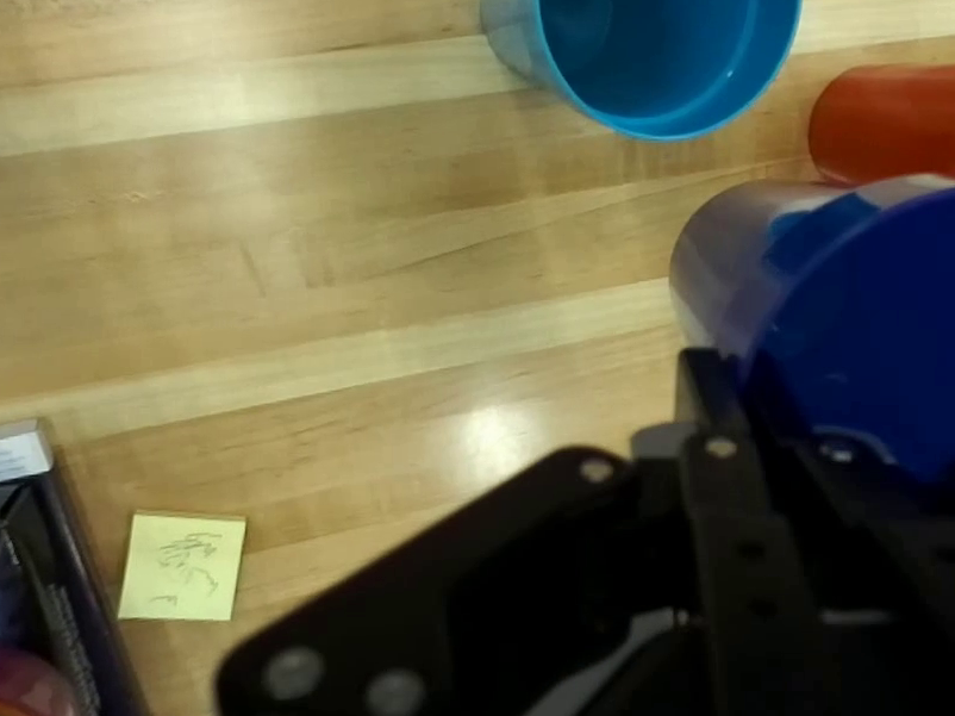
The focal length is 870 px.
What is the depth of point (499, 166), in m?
0.420
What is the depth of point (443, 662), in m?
0.088
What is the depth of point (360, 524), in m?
0.456
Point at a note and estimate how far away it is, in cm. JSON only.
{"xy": [186, 547], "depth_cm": 42.3}
